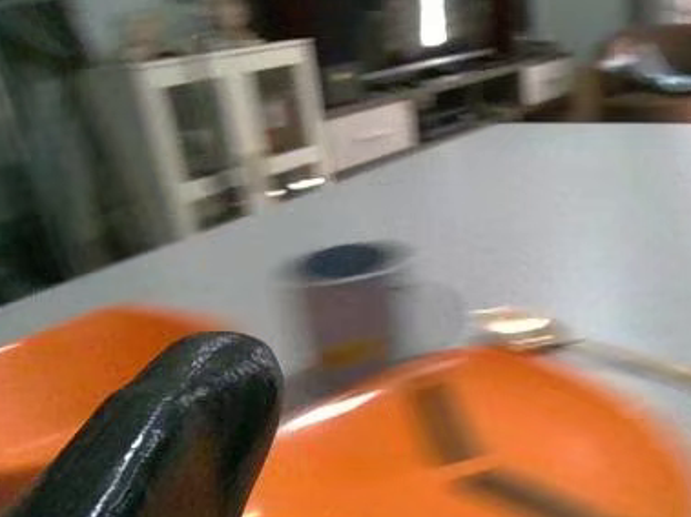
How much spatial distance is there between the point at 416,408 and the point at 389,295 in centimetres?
7.5

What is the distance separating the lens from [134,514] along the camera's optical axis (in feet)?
0.213

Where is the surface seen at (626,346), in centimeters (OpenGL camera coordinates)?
(18.6, -5.8, -46.9)

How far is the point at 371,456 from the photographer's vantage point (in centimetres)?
39.1

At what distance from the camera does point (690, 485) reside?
310 millimetres

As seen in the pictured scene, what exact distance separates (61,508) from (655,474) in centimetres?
32.1

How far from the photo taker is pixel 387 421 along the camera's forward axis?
0.416m

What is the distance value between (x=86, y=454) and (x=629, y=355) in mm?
442

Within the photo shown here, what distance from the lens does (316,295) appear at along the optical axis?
46.2cm

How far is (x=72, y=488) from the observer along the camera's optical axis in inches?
2.59

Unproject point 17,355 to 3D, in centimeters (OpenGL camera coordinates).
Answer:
(-20.8, -6.3, -50.1)

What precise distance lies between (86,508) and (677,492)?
31.2 cm

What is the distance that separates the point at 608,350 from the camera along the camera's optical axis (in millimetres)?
468

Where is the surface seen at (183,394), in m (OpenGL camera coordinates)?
(-0.016, -0.014, -0.078)

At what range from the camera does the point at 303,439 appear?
1.335 ft

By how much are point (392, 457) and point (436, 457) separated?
2.3cm

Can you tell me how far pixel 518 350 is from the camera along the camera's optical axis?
491mm
